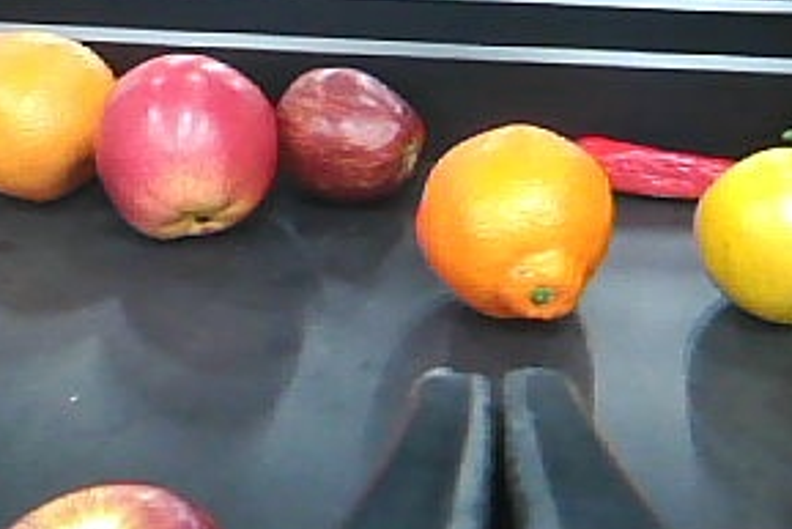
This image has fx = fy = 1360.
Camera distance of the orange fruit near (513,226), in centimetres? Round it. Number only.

61

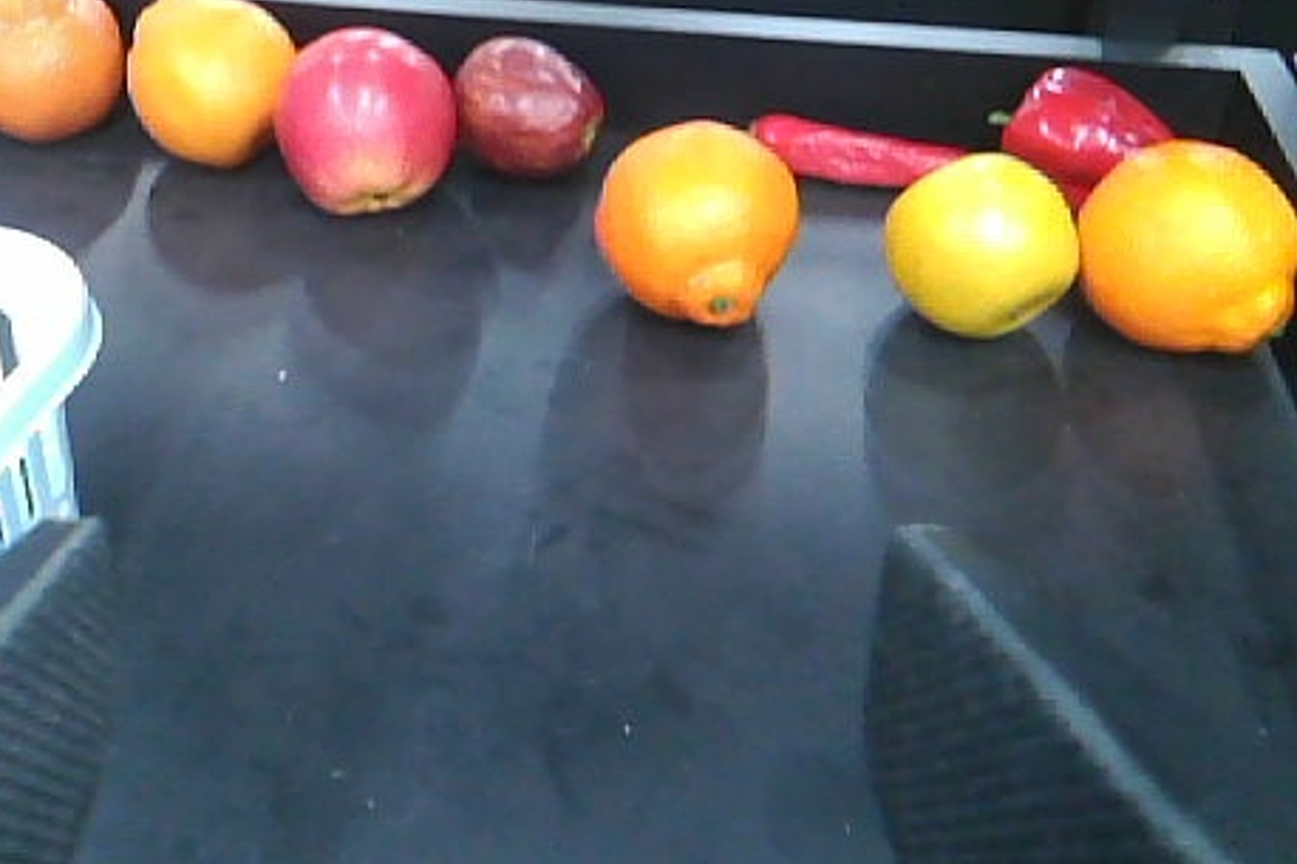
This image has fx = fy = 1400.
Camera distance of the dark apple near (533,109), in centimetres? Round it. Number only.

73

